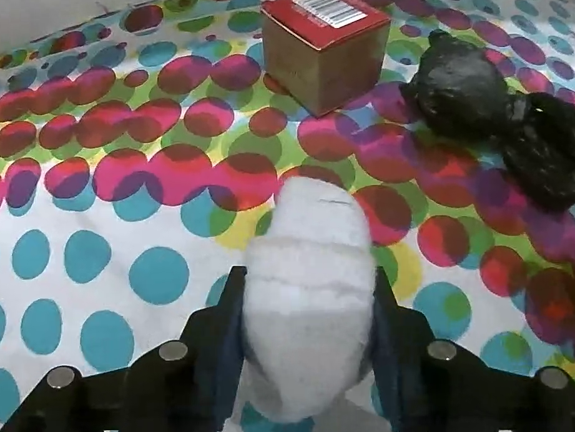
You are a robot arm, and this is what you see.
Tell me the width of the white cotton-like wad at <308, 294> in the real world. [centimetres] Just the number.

3.6

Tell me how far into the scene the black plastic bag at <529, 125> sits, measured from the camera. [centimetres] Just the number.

14.8

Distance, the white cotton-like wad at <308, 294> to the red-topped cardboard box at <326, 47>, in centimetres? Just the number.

10.0

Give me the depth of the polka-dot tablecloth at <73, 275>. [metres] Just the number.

0.138

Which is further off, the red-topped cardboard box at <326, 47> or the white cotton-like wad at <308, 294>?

red-topped cardboard box

